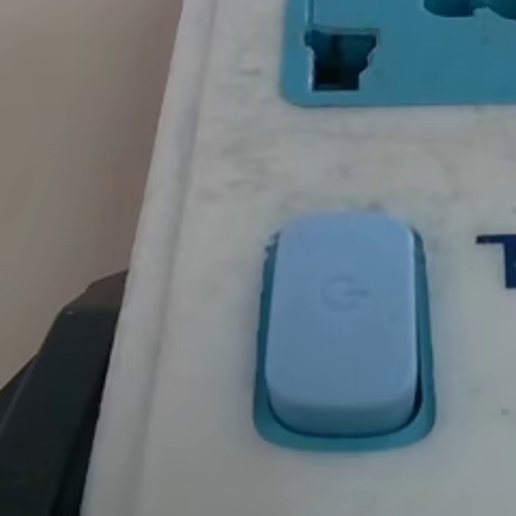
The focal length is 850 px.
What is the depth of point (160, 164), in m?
0.078
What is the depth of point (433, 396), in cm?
6.2
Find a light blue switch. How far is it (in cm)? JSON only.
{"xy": [342, 291], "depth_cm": 6.5}
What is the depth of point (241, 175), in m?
0.077
